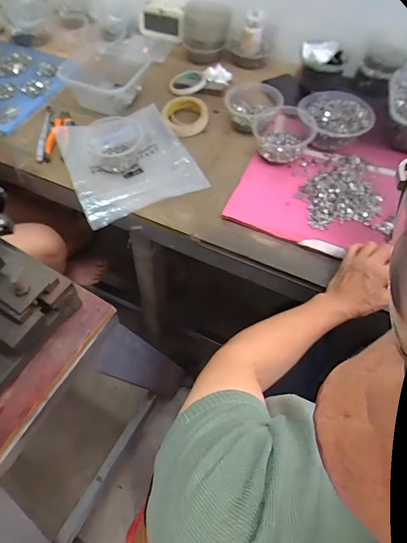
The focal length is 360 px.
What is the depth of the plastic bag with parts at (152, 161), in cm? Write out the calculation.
Edges: (76, 196), (189, 153)
True size ≈ 24.4 cm
Apparent size = √((189 - 76)² + (196 - 153)²) = 121 px
Depth = focal length · true size / apparent size = 360 · 24.4 / 121 = 72.6 cm
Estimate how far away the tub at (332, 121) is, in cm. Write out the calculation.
Edges: (298, 107), (372, 107)
True size ≈ 15.0 cm
Apparent size = 372 - 298 = 74 px
Depth = focal length · true size / apparent size = 360 · 15.0 / 74 = 73.0 cm
